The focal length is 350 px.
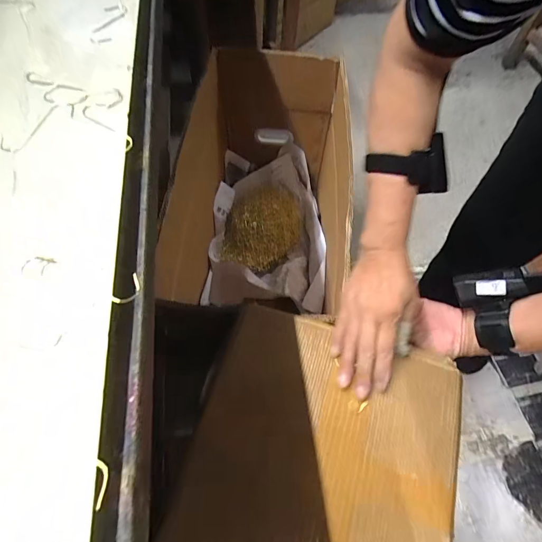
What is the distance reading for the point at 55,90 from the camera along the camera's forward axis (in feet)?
0.64

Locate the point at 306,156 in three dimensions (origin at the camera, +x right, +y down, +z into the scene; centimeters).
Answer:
(10.6, -34.3, 105.3)

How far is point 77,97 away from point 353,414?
360 millimetres

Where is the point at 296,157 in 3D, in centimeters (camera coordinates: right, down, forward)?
(7.5, -33.8, 104.7)

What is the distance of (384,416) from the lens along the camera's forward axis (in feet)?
1.22

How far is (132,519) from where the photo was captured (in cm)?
11.5

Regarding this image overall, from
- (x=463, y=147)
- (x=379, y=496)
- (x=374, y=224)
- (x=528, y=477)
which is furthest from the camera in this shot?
(x=463, y=147)

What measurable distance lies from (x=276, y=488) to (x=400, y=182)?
345 millimetres

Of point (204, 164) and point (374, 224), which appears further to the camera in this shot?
point (204, 164)

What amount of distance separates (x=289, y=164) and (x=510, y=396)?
832 millimetres

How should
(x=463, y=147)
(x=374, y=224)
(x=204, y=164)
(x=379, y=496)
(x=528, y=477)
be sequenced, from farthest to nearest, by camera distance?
(x=463, y=147), (x=204, y=164), (x=528, y=477), (x=374, y=224), (x=379, y=496)

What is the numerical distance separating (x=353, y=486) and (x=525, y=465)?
0.66 meters

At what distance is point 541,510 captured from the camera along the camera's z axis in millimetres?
722

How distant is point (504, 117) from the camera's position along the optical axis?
4.210 feet

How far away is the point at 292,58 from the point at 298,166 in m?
0.30

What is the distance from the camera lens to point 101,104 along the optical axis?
0.616 feet

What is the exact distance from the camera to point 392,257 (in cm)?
39.0

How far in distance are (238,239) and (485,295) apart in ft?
2.18

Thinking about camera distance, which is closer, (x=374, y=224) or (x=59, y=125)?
(x=59, y=125)

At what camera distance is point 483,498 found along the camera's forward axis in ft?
2.38

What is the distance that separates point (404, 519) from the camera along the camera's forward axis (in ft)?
1.09

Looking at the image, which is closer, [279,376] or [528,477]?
[279,376]

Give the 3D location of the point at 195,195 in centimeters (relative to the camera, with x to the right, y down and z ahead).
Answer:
(-23.3, -23.5, 109.2)
